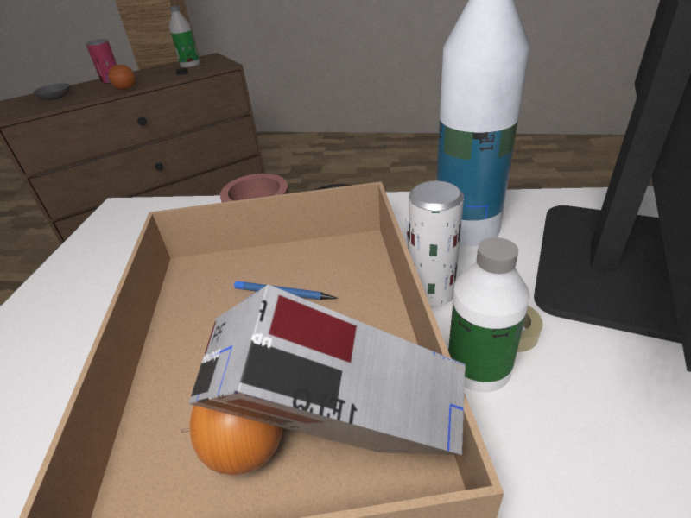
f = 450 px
What depth would a depth sensor at the camera report for the box seen at [330, 377]? Answer in a sentence.
Answer: The distance from the camera to the box seen at [330, 377] comes out to 10 inches.
Is it point [172, 173] or the can seen at [435, 237] that's farther from the camera? Use a full sentence.
Answer: Of the pair point [172, 173] and the can seen at [435, 237], the one farther out is point [172, 173].
If you measured straight from the box seen at [330, 377] to the bottle seen at [489, 316] with a ruler, what would you get? Use a full sentence.
Answer: The Euclidean distance from the box seen at [330, 377] to the bottle seen at [489, 316] measures 6 inches.
